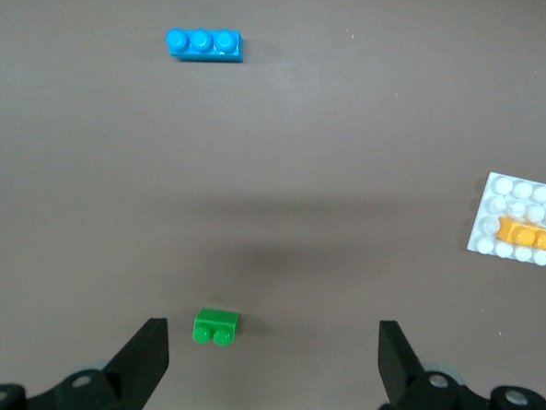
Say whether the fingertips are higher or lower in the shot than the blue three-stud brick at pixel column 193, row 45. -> The fingertips are lower in the shot.
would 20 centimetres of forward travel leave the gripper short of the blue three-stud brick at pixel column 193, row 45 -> Yes.
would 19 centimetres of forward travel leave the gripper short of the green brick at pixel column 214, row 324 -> Yes.
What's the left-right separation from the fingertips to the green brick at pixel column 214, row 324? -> The side offset from the fingertips to the green brick at pixel column 214, row 324 works out to 118 millimetres left.
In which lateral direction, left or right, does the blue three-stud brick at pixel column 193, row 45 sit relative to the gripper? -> The lateral correction needed for the blue three-stud brick at pixel column 193, row 45 is to the left.
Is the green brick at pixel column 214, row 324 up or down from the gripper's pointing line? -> To aim directly at the green brick at pixel column 214, row 324, the end effector must shift, in its own frame, down.
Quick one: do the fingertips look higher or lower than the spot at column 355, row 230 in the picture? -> In the picture, the fingertips appear lower than the spot at column 355, row 230.
